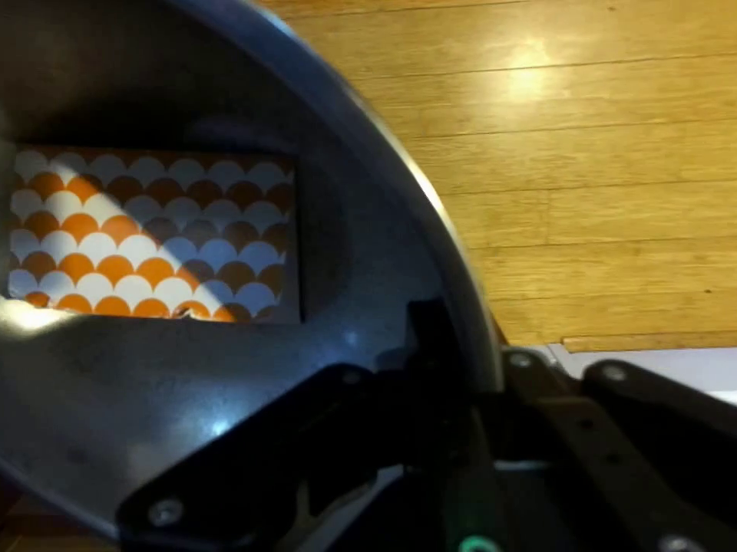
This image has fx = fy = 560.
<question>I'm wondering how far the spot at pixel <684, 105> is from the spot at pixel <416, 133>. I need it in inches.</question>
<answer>About 24 inches.</answer>
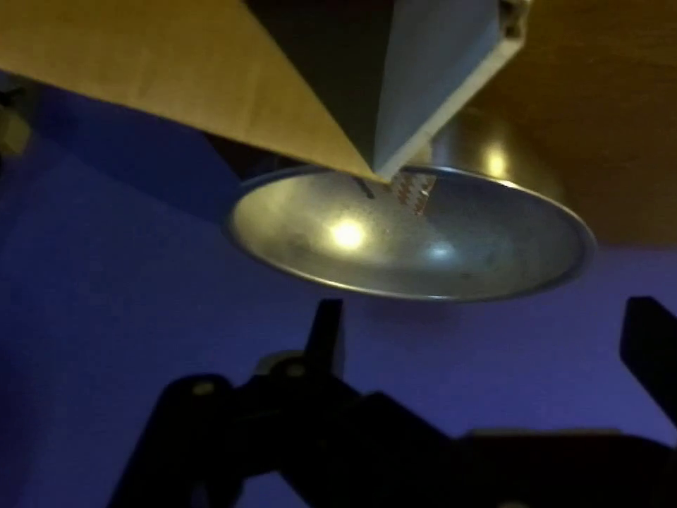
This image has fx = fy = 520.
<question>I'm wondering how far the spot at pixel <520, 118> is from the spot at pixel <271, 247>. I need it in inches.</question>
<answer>About 6 inches.</answer>
